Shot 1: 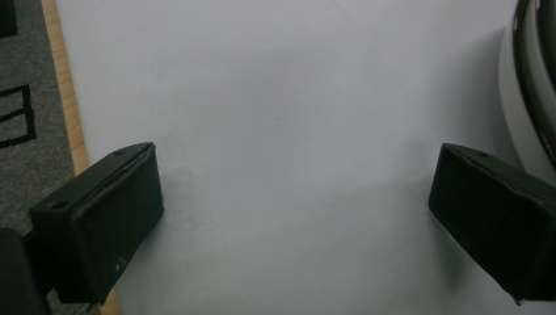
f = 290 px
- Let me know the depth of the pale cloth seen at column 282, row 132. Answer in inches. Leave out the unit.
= 5.3
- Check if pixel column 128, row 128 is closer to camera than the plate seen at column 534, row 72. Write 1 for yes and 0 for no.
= 0
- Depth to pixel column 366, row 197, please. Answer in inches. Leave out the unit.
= 5.0
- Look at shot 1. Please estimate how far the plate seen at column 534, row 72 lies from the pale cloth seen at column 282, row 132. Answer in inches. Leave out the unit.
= 3.6
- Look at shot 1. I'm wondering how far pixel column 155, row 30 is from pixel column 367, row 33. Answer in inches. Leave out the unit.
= 4.5
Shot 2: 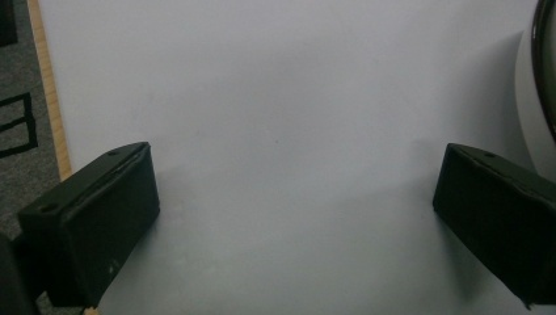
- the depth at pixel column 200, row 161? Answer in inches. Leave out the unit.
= 5.0
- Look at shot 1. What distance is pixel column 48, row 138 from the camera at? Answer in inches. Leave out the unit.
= 39.7
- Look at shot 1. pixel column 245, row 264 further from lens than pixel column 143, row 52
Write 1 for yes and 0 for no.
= 0
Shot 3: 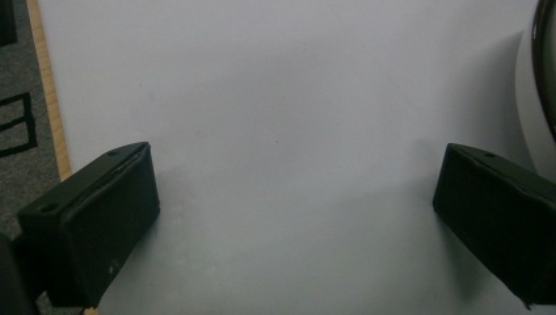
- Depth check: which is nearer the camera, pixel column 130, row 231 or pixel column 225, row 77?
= pixel column 130, row 231
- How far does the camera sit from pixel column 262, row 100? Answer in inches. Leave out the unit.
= 5.4
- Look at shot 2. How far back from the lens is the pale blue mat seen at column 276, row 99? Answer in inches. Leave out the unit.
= 5.4
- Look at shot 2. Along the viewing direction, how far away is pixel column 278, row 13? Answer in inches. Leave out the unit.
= 6.0
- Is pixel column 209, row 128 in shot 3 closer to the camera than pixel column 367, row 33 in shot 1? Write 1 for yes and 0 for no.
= 1
